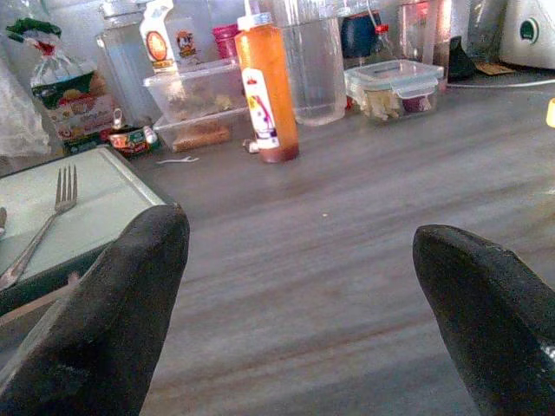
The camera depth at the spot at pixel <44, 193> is 410 millimetres.
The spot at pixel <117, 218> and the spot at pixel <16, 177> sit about 284 millimetres from each other.
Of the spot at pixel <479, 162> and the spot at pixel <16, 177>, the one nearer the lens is the spot at pixel <479, 162>.
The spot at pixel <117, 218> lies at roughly 319 millimetres from the camera.
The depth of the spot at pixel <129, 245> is 76 millimetres.
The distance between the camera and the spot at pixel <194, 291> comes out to 243 millimetres.
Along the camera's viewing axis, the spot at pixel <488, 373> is 71 millimetres out.
